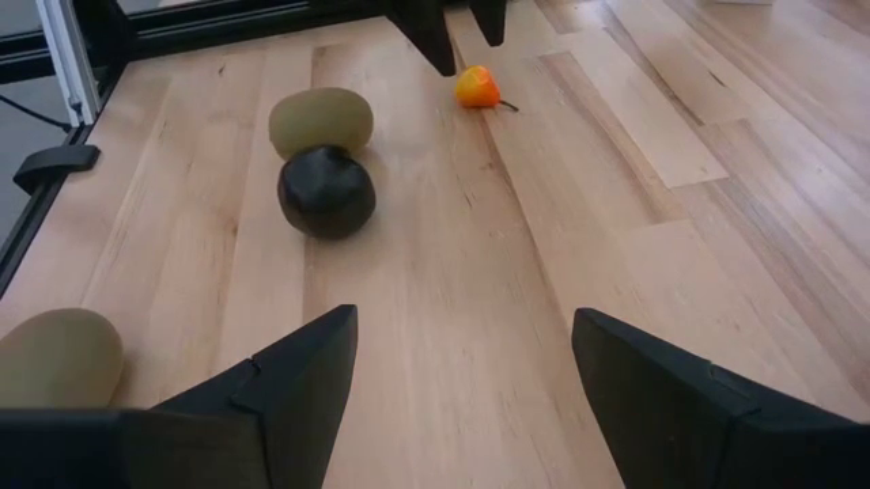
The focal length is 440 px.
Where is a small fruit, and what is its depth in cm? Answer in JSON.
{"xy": [324, 182], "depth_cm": 24.8}
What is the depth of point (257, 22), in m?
0.456
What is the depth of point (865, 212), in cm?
25.1
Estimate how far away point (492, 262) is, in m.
0.256
